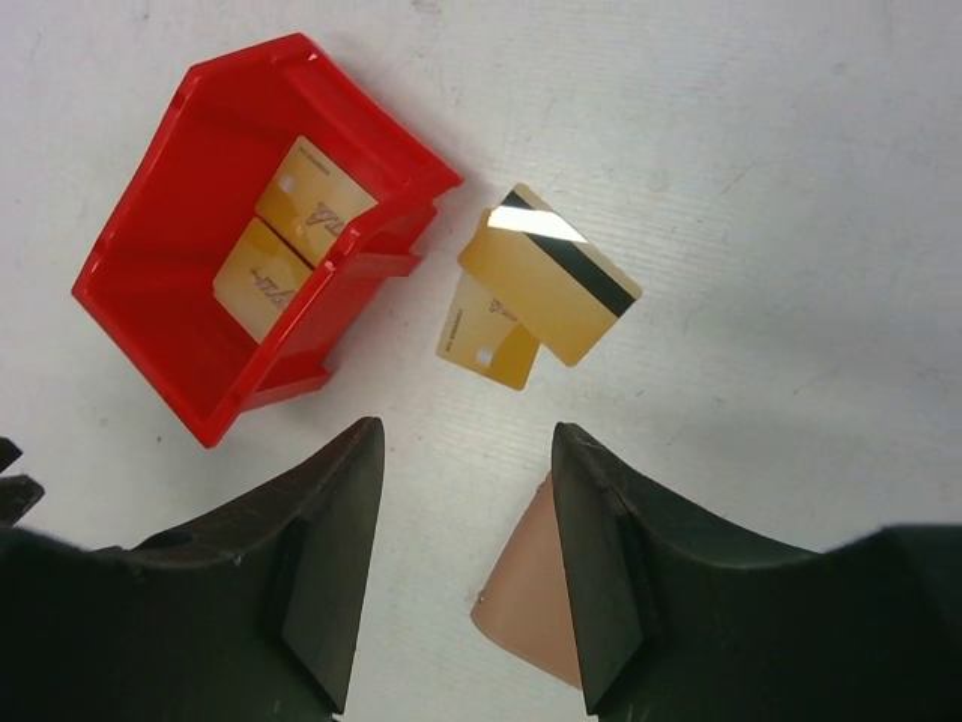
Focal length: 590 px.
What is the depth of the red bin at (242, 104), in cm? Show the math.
Real size ≈ 18.0 cm
Edges: (143, 372), (361, 92)
Size in the image = √((361 − 143)² + (372 − 92)²) = 355 px
Distance from the camera = focal length × real size / size in the image = 590 × 18.0 / 355 = 29.9 cm
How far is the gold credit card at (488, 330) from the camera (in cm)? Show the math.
Real size ≈ 5.3 cm
Edges: (448, 313), (537, 351)
Size in the image = √((537 − 448)² + (351 − 313)²) = 97 px
Distance from the camera = focal length × real size / size in the image = 590 × 5.3 / 97 = 32.2 cm
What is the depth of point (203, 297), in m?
0.37
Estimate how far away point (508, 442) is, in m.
0.33
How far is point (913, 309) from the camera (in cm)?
25.5
